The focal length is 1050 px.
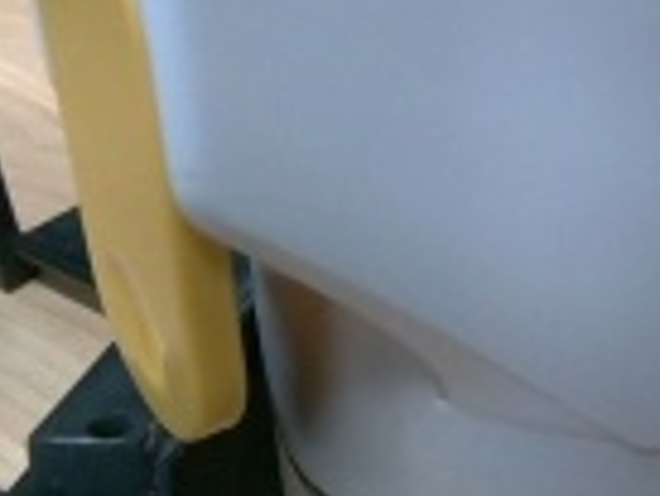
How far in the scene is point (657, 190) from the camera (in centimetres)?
5.0

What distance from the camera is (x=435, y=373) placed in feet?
0.199

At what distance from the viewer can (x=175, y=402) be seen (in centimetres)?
6.9

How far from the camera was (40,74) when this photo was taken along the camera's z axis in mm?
454

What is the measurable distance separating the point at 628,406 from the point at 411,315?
13 mm

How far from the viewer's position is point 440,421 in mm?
62

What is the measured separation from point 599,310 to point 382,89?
1.6cm

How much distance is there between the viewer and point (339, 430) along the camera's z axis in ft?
0.228

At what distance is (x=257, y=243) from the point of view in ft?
0.190

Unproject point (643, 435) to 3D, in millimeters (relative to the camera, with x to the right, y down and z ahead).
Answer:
(18, 11, 58)

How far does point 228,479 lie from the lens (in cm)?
8.2

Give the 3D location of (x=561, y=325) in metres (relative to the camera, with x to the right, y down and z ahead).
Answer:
(0.012, 0.004, 0.055)

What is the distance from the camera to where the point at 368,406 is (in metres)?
0.066

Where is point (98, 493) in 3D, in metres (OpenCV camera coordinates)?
(-0.015, 0.016, 0.073)

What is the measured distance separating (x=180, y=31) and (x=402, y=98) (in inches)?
0.45
